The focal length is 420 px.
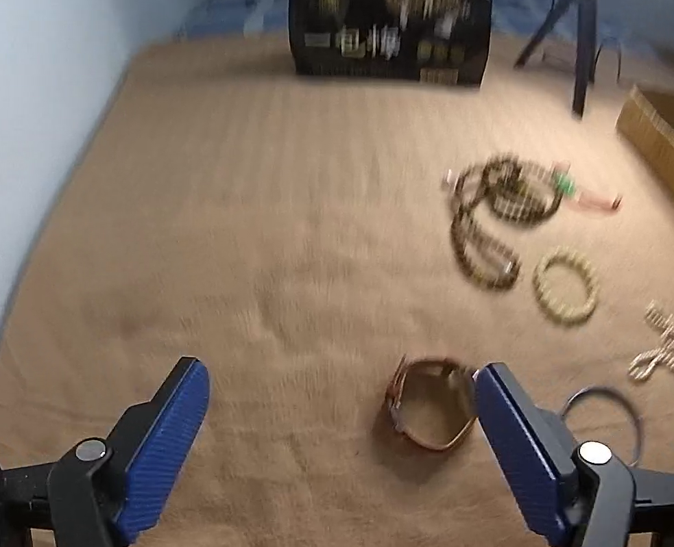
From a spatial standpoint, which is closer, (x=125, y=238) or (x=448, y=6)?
(x=125, y=238)

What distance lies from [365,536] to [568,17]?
1006 mm

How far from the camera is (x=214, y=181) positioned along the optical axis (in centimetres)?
36.7

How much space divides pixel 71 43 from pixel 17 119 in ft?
0.454

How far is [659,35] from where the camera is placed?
4.646ft

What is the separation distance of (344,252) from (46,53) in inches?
15.02

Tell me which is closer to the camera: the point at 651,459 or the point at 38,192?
the point at 651,459

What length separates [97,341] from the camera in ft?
0.894

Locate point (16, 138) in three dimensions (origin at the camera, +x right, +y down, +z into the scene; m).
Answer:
(-0.306, -0.125, 0.301)

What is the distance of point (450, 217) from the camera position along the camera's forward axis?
33.5 centimetres

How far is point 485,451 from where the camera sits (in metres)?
0.229

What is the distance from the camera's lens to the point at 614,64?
0.542m

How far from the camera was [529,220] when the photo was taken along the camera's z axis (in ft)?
1.091

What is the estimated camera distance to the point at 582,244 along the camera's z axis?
1.033 feet

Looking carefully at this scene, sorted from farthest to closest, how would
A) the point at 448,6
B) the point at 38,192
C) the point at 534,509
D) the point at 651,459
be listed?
1. the point at 448,6
2. the point at 38,192
3. the point at 651,459
4. the point at 534,509

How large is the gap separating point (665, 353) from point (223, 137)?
451 mm

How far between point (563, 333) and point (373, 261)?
0.494ft

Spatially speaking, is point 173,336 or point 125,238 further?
point 125,238

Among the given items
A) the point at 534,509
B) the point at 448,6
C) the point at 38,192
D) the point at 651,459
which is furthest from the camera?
the point at 448,6

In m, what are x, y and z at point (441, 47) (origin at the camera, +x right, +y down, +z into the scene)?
(0.122, -0.263, 0.432)

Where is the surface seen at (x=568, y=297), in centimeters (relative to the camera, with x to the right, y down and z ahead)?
(17.5, 2.0, 28.6)

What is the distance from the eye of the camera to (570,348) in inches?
10.36

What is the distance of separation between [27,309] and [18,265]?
63mm
